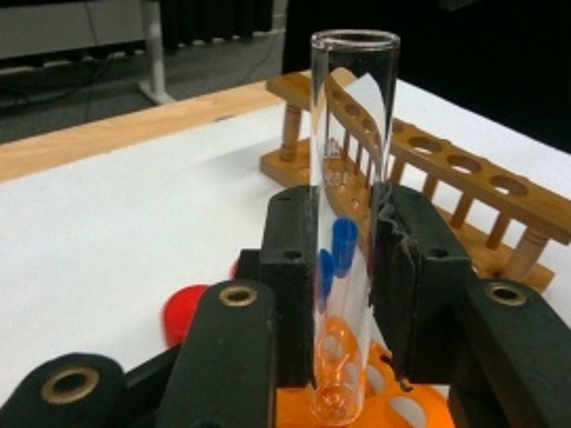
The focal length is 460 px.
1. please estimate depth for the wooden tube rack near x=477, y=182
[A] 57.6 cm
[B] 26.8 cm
B
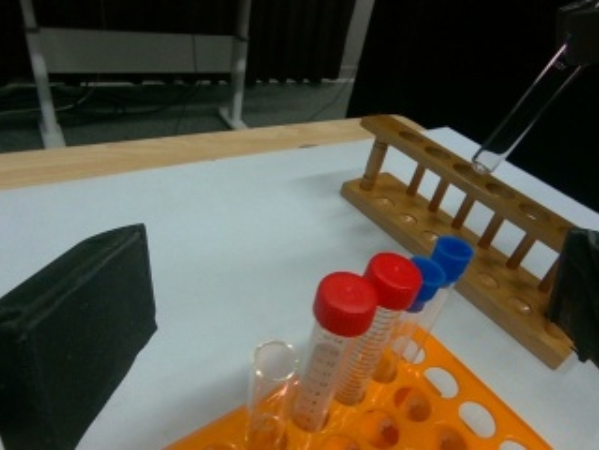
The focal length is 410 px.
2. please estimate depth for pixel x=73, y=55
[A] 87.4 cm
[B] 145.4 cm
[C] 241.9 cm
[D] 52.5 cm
B
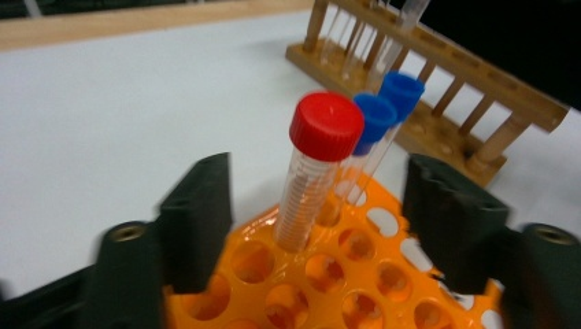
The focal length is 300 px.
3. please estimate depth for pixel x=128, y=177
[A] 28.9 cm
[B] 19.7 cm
B
